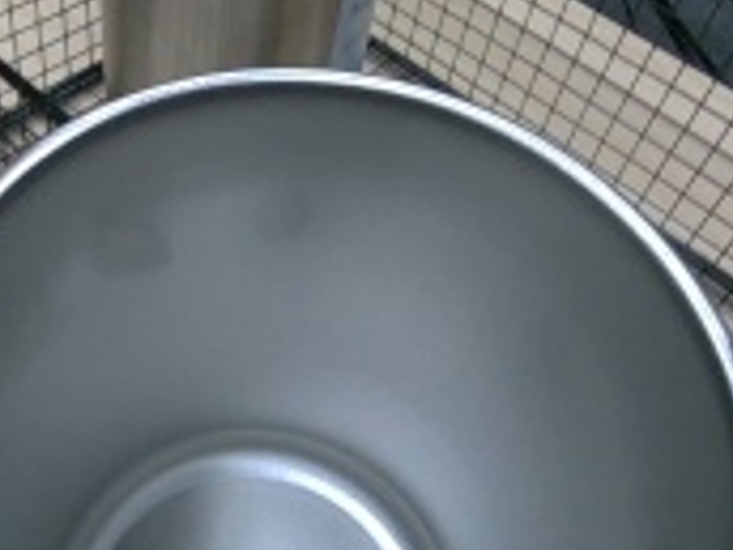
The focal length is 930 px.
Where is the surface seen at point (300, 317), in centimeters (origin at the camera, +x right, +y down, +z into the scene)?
(-0.9, 0.5, 11.7)

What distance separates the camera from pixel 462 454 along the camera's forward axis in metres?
0.116

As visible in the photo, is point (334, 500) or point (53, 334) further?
point (334, 500)

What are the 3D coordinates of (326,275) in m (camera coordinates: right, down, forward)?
(-0.005, 0.000, 0.115)

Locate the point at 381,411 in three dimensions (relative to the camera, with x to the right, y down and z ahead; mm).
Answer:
(2, 18, 121)

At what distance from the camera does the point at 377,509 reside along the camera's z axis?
0.400ft

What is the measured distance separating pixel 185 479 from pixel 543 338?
4.9 cm

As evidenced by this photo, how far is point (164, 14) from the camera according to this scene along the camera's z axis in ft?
0.834

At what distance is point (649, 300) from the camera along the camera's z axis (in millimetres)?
100

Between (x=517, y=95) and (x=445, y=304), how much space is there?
14.03 inches

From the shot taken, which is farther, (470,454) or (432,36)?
(432,36)

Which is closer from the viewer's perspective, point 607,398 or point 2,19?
point 607,398

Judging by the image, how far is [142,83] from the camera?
280 millimetres

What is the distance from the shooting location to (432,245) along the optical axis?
110mm

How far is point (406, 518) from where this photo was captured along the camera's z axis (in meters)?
0.120

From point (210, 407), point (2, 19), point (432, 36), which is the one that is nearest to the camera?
point (210, 407)

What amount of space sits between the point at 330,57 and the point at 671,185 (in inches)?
8.51

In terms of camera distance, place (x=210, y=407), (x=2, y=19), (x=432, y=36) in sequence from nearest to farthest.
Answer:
(x=210, y=407)
(x=2, y=19)
(x=432, y=36)

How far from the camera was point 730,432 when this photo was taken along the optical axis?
0.304 ft

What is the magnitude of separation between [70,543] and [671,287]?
73 millimetres

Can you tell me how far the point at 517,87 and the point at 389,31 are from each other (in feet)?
0.224

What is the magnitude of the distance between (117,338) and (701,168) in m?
0.386

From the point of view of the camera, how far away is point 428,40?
468 mm
